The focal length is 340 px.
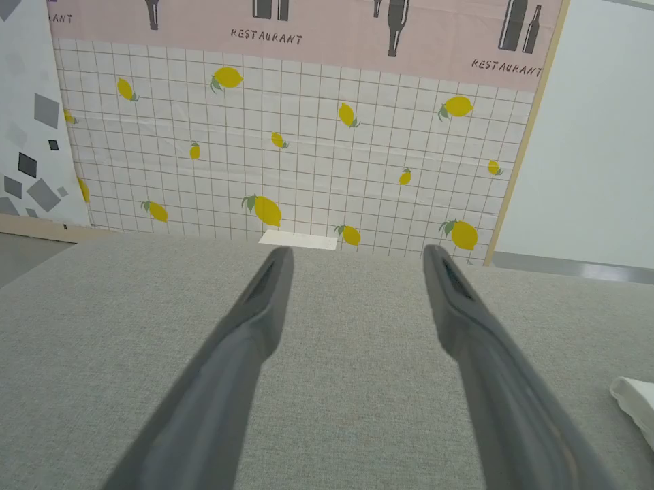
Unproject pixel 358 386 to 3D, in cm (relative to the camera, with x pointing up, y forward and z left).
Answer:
(-11.7, 28.0, -2.6)

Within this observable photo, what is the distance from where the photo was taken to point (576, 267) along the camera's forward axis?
116.9cm

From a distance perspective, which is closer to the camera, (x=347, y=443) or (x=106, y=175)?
(x=347, y=443)

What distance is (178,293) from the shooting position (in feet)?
1.255

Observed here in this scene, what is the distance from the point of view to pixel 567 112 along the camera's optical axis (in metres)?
0.945

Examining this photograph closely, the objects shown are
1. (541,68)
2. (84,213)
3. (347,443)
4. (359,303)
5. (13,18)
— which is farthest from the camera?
(84,213)

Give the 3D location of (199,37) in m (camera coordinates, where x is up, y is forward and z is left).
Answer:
(0.514, 0.818, 0.315)

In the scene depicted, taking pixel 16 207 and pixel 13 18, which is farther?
pixel 16 207

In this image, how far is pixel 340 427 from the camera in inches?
9.79

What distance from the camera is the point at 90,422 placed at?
0.242 metres

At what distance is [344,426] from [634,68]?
1.255 meters

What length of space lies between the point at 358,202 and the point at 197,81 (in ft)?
1.751

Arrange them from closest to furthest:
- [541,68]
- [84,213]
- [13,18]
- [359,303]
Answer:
[359,303]
[541,68]
[13,18]
[84,213]

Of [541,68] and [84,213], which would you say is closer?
[541,68]

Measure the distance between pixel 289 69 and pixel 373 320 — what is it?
72.1cm

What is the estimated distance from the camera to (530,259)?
1.182 m

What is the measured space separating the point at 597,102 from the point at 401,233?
2.312 feet

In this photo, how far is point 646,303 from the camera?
16.68 inches

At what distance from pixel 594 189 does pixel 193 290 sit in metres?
1.241

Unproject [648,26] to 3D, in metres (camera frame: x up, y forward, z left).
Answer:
(0.611, 0.824, -0.899)

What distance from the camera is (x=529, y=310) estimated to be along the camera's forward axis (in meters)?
0.388

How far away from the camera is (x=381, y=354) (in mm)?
314

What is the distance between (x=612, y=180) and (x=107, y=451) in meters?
1.380
